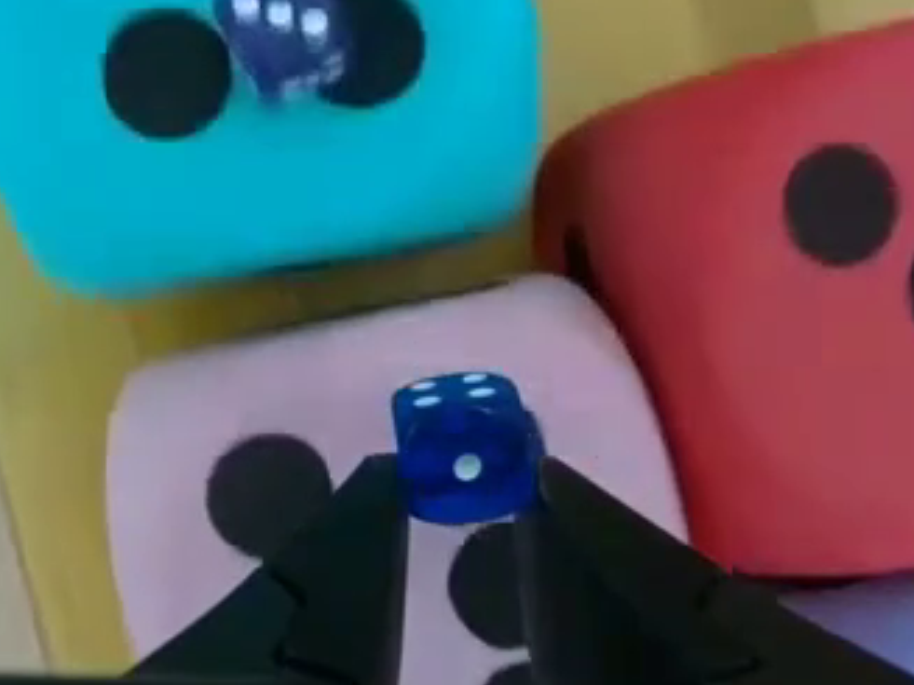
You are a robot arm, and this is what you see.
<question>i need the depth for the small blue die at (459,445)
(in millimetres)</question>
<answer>around 99 millimetres</answer>
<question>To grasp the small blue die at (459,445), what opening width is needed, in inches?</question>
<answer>around 0.6 inches</answer>
